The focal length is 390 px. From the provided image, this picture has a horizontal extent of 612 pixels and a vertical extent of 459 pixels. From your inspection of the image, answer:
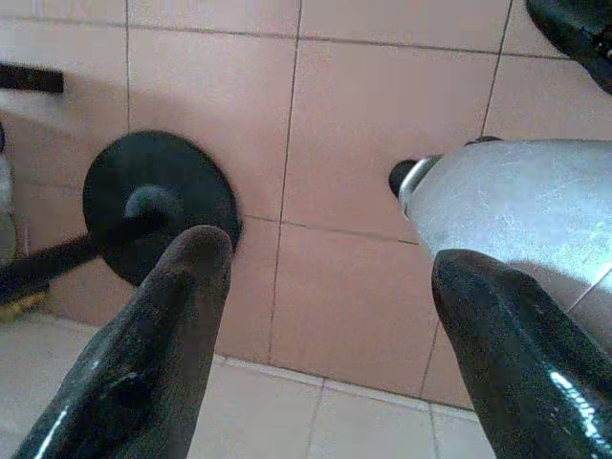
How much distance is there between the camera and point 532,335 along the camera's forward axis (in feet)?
0.20

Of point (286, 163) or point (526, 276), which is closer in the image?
point (526, 276)

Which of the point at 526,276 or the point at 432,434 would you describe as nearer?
the point at 526,276

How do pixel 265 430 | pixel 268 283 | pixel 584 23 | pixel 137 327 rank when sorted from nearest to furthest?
pixel 137 327
pixel 584 23
pixel 265 430
pixel 268 283

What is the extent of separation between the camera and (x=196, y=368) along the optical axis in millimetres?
72

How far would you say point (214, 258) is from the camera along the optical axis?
3.40 inches

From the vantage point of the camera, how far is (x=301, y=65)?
0.61 metres

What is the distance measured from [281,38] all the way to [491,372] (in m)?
0.62

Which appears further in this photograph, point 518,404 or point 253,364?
point 253,364

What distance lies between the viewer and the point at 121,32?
2.129 ft

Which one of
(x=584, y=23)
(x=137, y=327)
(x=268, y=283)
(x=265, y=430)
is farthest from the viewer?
(x=268, y=283)

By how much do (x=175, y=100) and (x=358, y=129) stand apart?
0.31m

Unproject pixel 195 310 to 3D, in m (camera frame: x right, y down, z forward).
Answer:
(-0.020, 0.015, 0.070)

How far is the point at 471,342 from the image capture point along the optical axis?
0.249 feet

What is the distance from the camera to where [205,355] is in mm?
79

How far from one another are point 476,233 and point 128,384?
4.48 inches

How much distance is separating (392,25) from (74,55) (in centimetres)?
54.2

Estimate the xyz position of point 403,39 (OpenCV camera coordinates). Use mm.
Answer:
(140, -274, 570)

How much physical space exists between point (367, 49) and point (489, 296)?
0.58 metres

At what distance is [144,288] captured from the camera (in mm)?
69

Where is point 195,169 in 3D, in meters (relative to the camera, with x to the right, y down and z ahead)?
(-0.195, -0.098, 0.674)

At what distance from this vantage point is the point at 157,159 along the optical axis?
2.228 ft

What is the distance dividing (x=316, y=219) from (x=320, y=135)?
0.468ft
